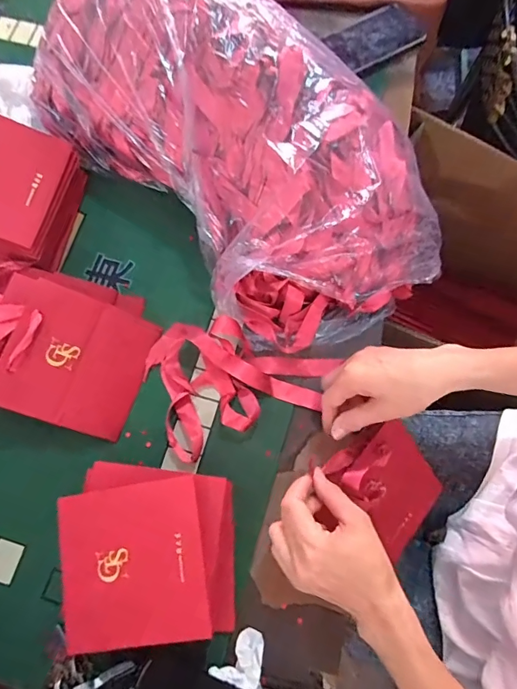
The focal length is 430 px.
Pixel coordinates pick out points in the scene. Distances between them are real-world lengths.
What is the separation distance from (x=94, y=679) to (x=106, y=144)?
565 mm

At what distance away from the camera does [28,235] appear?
48.1 cm

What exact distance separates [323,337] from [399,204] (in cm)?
16.2

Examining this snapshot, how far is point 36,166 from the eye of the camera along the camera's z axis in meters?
0.501

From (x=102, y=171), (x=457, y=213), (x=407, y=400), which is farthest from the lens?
(x=457, y=213)

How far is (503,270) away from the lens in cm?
87.9

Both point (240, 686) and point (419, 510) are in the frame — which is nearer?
point (240, 686)

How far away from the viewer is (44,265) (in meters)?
0.513

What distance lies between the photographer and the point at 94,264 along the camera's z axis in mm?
540

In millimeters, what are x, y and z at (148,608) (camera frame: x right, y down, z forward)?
(-100, 241, 389)

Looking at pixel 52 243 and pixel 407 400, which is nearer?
pixel 407 400

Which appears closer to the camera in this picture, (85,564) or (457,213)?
(85,564)

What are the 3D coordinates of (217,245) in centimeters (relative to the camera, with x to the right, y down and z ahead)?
(-4.4, -10.7, 46.8)

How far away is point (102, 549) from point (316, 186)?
1.353ft

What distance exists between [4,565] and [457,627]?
472 mm

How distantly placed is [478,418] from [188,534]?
14.57 inches

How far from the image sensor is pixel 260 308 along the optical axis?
19.22 inches

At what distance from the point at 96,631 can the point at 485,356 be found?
42.4 cm

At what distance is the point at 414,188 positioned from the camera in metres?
0.467

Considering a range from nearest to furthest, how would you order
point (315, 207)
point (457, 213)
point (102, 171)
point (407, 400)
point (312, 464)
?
point (407, 400) < point (315, 207) < point (312, 464) < point (102, 171) < point (457, 213)

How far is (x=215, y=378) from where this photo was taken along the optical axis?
1.609ft

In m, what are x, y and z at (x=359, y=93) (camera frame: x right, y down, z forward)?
(0.108, -0.267, 0.458)

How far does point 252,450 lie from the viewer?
1.566 feet
